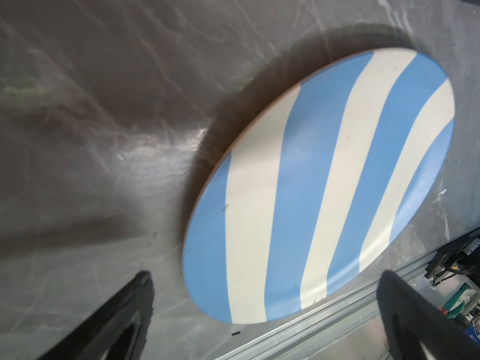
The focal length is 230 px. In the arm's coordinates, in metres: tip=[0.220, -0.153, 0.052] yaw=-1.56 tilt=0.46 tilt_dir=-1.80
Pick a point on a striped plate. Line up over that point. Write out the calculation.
Striped plate: pixel (320, 183)
Spot straight below the gripper: (239, 220)
Gap right in the picture ≈ 0.052 m
Gap up in the picture ≈ 0.004 m
Picture right, in the arm's axes = (cos(yaw), sin(yaw)) = (cos(-1.56), sin(-1.56)) = (0.011, -1.000)
Picture up, in the arm's axes = (-sin(yaw), cos(yaw)) = (1.000, 0.011)
Move = gap right * picture right + gap up * picture up = 0.052 * (0.011, -1.000) + 0.004 * (1.000, 0.011) = (0.005, -0.052) m
Goal = tip + move = (0.220, -0.153) + (0.005, -0.052) = (0.225, -0.205) m
Distance to move = sqrt(0.005^2 + (-0.052)^2) = 0.052 m
Lined up to begin with (within 0.02 m)? 0.052 >= 0.02, so no
